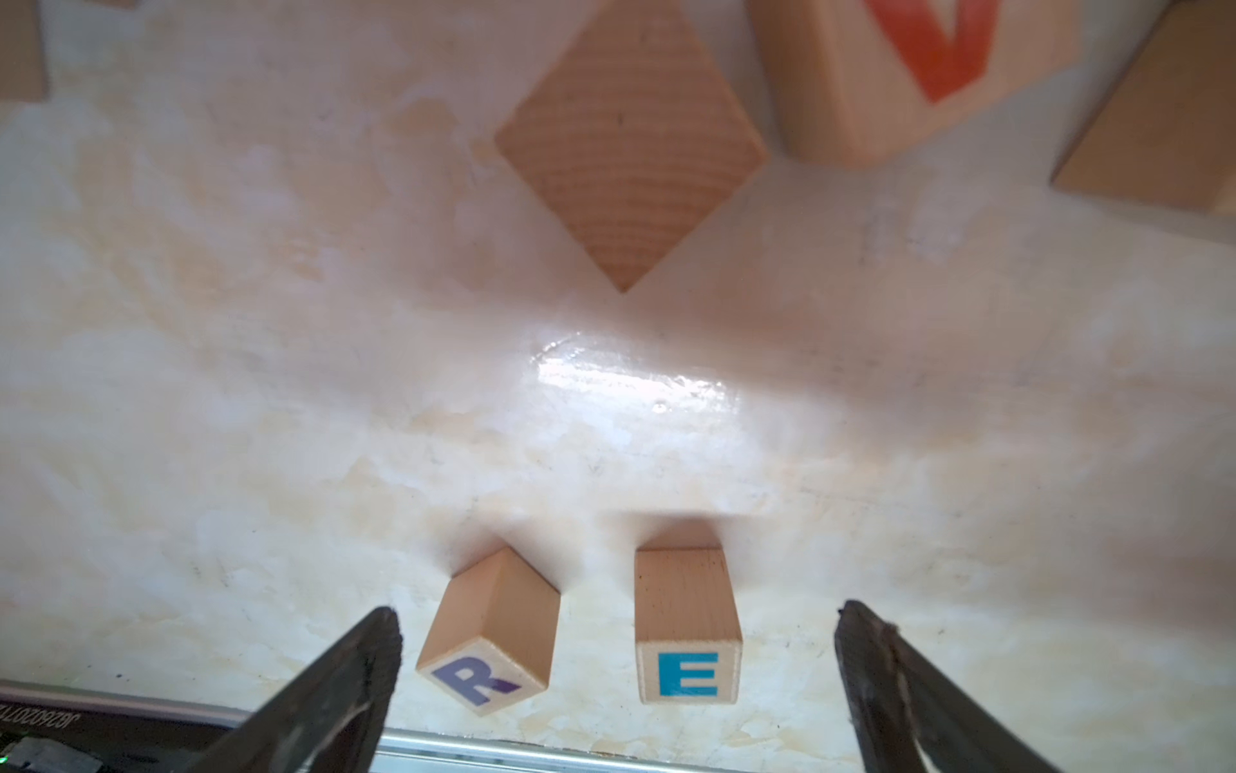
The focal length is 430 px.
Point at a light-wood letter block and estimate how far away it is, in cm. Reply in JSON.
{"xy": [486, 653], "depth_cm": 12.2}
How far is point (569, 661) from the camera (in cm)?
17.2
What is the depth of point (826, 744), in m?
0.192
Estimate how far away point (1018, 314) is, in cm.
9.9
